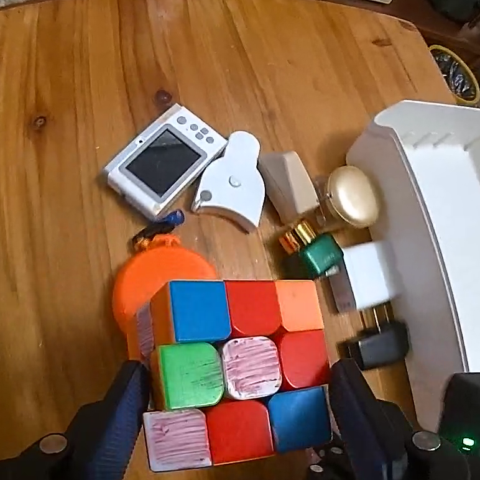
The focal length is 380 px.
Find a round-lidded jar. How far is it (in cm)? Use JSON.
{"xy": [354, 196], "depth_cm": 30.2}
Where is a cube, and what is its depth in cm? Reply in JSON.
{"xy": [239, 370], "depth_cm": 11.1}
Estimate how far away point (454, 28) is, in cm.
105.7
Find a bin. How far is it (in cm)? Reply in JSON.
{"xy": [472, 227], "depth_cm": 40.5}
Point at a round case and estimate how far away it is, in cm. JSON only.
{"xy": [142, 286], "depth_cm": 24.5}
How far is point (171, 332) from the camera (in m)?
0.11
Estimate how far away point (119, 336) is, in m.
0.27
